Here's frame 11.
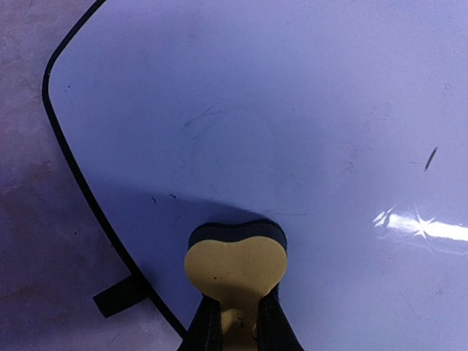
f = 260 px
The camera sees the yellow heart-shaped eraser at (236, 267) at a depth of 8 cm.
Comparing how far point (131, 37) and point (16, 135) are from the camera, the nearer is point (131, 37).
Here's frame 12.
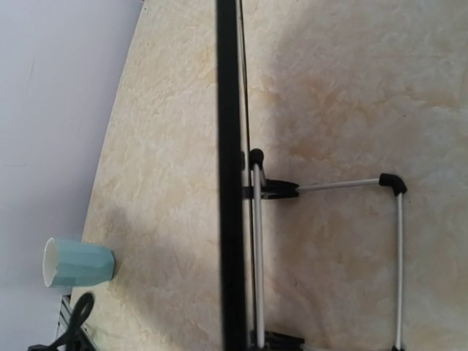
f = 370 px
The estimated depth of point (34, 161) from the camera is 73 cm.
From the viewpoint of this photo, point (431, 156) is 28 cm away.
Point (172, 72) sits 61 cm from the camera.
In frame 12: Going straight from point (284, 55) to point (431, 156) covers 21 cm.
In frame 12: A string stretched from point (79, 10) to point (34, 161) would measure 34 cm.
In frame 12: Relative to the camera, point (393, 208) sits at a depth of 30 cm.
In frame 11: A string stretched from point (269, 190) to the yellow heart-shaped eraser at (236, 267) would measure 3 cm.
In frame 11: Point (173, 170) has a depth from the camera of 10 cm.
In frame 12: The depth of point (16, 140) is 70 cm.
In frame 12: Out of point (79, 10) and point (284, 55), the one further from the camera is point (79, 10).
